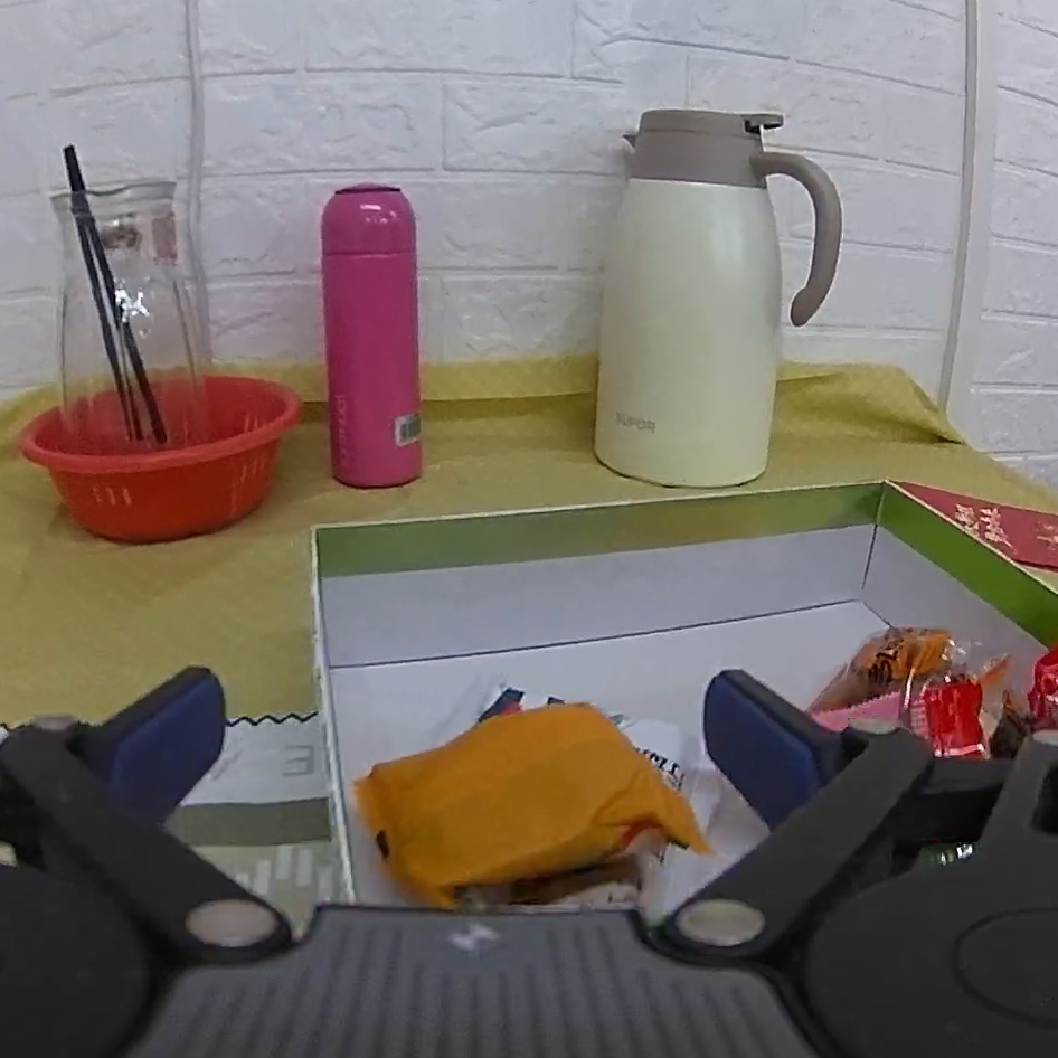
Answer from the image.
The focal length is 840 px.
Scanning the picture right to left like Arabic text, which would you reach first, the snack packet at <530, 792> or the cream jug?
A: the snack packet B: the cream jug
B
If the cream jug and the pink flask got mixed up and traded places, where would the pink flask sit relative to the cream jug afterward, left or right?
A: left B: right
B
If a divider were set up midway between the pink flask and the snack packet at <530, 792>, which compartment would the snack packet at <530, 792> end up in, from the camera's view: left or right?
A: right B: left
A
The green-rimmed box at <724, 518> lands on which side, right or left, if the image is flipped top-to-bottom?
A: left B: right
B
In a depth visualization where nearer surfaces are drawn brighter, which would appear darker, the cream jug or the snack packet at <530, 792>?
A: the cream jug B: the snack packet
A
